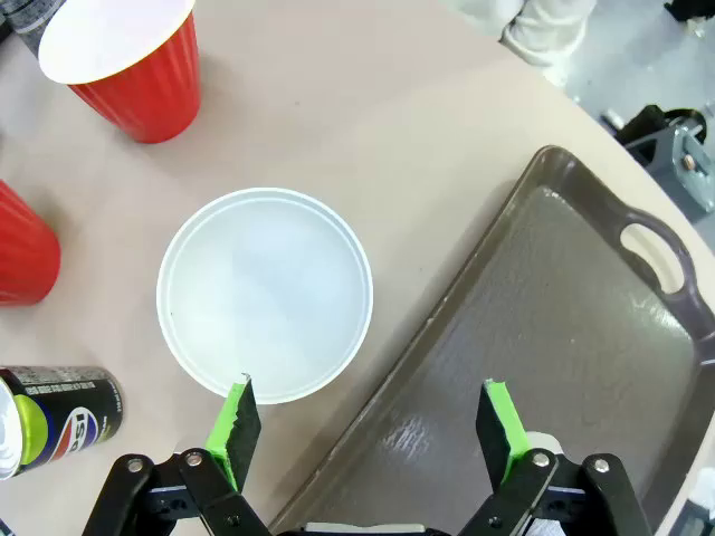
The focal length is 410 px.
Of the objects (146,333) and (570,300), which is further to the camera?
(570,300)

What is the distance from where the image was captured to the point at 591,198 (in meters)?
0.278

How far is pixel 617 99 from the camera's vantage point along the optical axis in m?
1.532

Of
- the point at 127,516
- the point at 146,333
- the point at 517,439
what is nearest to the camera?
the point at 127,516

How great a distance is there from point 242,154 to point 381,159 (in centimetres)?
9.5

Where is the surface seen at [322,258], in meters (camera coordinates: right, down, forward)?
(-0.025, -0.011, 0.244)

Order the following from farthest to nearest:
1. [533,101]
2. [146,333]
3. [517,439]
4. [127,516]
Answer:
[533,101]
[146,333]
[517,439]
[127,516]

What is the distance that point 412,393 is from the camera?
247mm

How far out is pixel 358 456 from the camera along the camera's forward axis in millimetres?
236

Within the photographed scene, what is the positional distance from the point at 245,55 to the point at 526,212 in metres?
0.245

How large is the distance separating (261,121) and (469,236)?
16.6 centimetres

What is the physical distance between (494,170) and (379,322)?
141mm

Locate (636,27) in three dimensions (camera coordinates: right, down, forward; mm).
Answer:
(1625, -1484, 1684)

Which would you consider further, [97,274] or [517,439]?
[97,274]

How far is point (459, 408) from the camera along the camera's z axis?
0.815 ft

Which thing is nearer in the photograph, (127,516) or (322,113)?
(127,516)

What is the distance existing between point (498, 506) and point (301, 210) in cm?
18.1

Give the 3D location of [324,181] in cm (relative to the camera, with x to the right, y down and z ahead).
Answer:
(-2.6, -6.3, 26.4)

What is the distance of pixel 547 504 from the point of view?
8.7 centimetres

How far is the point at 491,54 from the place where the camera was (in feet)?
0.994

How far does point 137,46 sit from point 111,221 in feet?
0.453

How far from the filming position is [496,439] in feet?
0.363

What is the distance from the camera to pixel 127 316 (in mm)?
233
